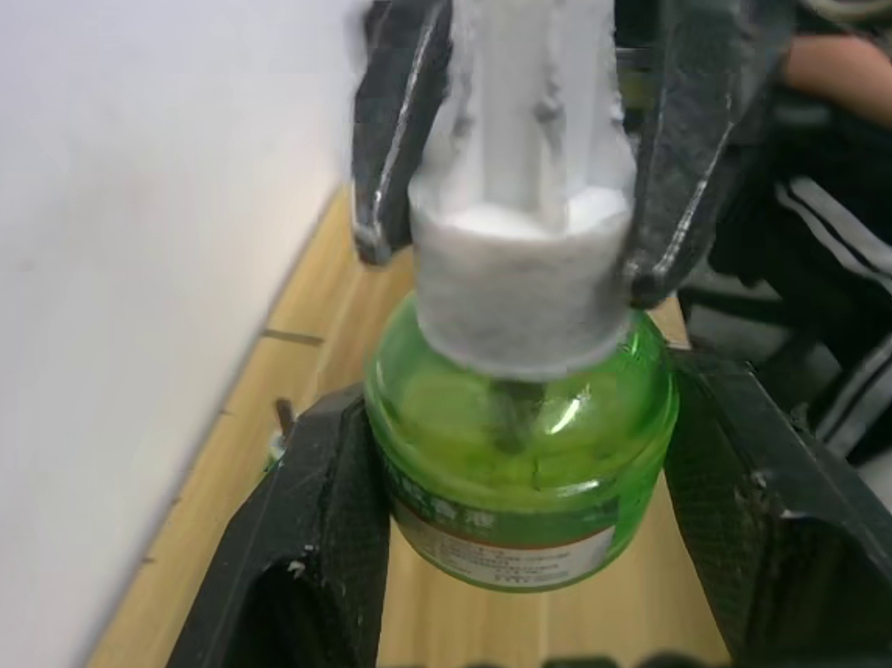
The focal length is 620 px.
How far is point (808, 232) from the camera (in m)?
0.83
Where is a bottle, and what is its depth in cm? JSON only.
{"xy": [514, 457], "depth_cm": 6.9}
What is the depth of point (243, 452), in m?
0.32
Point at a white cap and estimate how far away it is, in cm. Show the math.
Pixel: (517, 270)
Edge pixels: (414, 177), (634, 177)
Size in pixels = 634 - 414 = 220 px
Actual size ~ 2.2 cm
Depth = focal length * actual size / size in pixels = 620 * 2.2 / 220 = 6.2 cm
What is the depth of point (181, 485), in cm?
31.2
